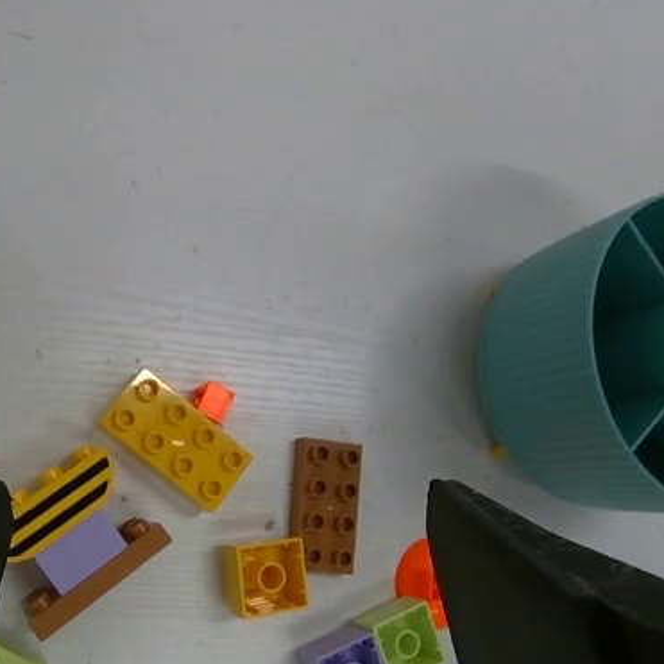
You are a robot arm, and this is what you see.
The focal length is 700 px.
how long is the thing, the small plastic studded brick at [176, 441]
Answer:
0.064 m
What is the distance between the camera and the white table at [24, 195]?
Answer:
0.310 m
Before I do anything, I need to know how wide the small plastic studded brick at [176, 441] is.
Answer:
0.033 m
